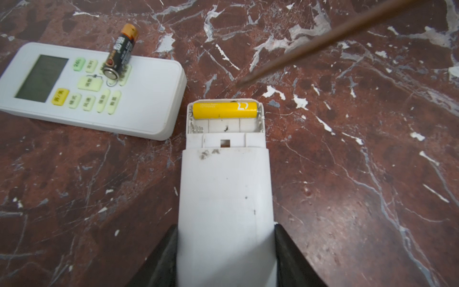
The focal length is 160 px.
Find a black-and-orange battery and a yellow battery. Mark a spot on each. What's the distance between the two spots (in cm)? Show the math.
Black-and-orange battery: at (120, 55), depth ≈ 10.8 cm
Yellow battery: at (232, 110), depth ≈ 10.4 cm
Gap across the image ≈ 8.3 cm
Depth gap = 10.8 - 10.4 = 0.4 cm
Straight-line distance = √(gap across the image² + depth gap²) = √(8.3² + 0.4²) = 8.3 cm
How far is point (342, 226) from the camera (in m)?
0.099
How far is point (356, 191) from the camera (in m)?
0.104
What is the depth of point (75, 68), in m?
0.116
